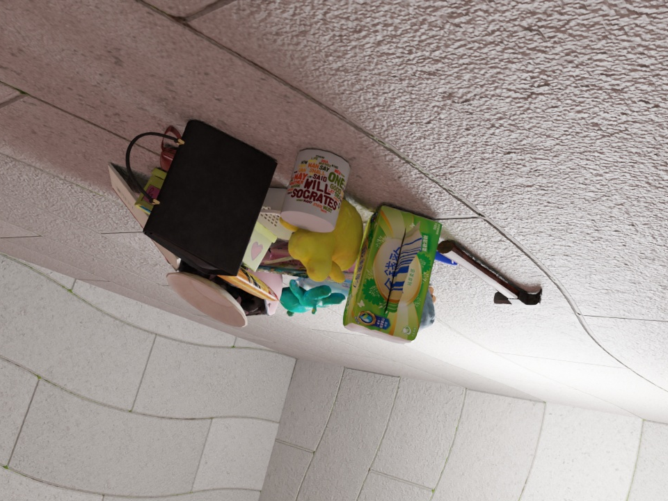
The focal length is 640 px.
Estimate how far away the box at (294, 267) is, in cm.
120.6
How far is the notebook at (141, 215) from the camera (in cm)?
119.5
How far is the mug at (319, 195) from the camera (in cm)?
87.4
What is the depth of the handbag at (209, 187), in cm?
85.3
